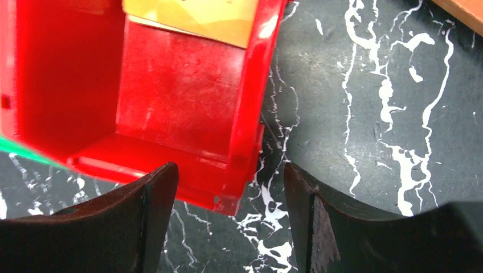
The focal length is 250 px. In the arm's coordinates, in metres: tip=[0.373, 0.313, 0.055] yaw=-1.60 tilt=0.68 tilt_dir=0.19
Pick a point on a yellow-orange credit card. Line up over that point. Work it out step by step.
Yellow-orange credit card: pixel (215, 19)
Spot straight below the gripper: (228, 168)
Gap right in the image ≈ -0.010 m
Gap up in the image ≈ 0.088 m
Image right, in the arm's axes = (cos(yaw), sin(yaw)) = (cos(-1.60), sin(-1.60)) = (-0.029, -1.000)
Image up, in the arm's axes = (-sin(yaw), cos(yaw)) = (1.000, -0.029)
Move = gap right × image right + gap up × image up = -0.010 × (-0.029, -1.000) + 0.088 × (1.000, -0.029) = (0.088, 0.007) m
Target = tip + move = (0.373, 0.313) + (0.088, 0.007) = (0.461, 0.320) m
Distance to move = √(0.088² + 0.007²) = 0.088 m
Lined up already (within 0.02 m)? 0.088 ≥ 0.02, so no
